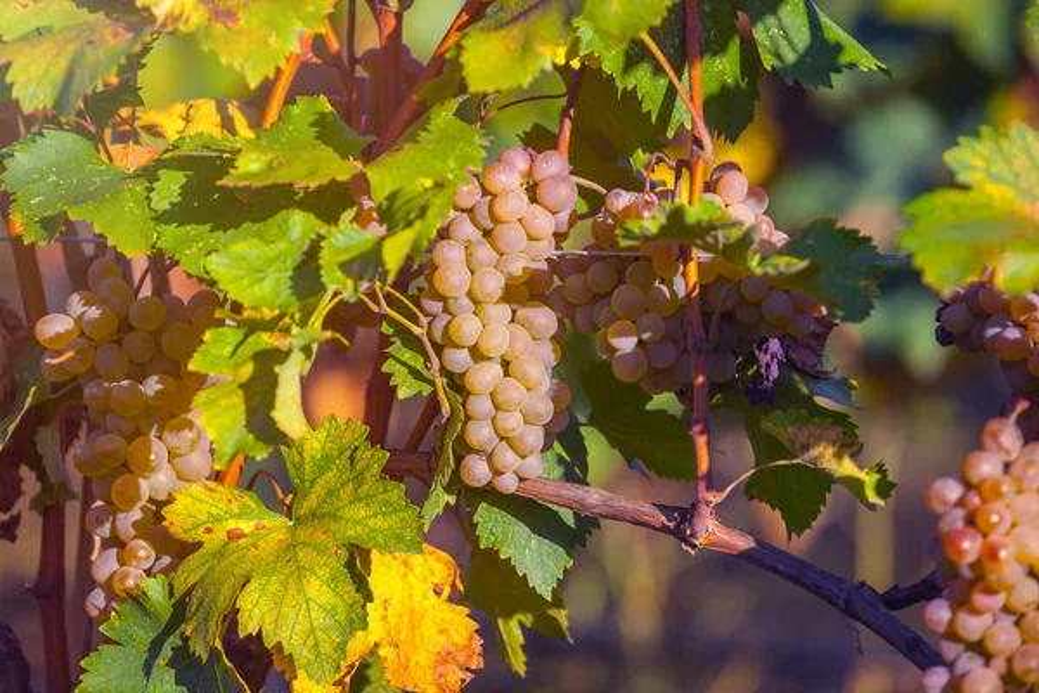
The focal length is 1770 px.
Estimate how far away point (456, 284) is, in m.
0.819
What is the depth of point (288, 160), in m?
0.785
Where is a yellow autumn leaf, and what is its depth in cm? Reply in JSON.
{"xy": [198, 118], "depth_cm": 96.9}
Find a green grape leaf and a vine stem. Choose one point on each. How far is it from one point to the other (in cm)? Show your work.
Green grape leaf: at (295, 548), depth ≈ 84.2 cm
Vine stem: at (717, 539), depth ≈ 79.5 cm
Offset in the image plane ≈ 19.6 cm
Depth offset = 84.2 - 79.5 = 4.7 cm
Straight-line distance = √(offset in the image plane² + depth offset²) = √(19.6² + 4.7²) = 20.2 cm
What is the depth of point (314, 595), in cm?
81.8
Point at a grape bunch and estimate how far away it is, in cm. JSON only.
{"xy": [132, 416], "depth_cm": 86.5}
